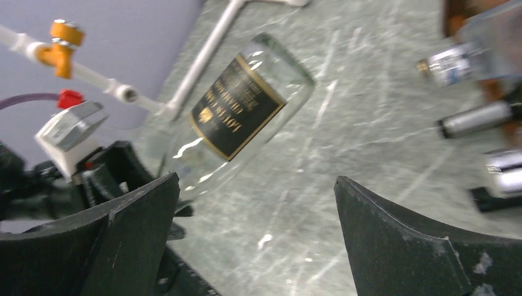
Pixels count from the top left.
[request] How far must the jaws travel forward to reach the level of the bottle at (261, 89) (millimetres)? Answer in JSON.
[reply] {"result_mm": 108}
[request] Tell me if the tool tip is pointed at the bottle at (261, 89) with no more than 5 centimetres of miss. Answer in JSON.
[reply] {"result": true}
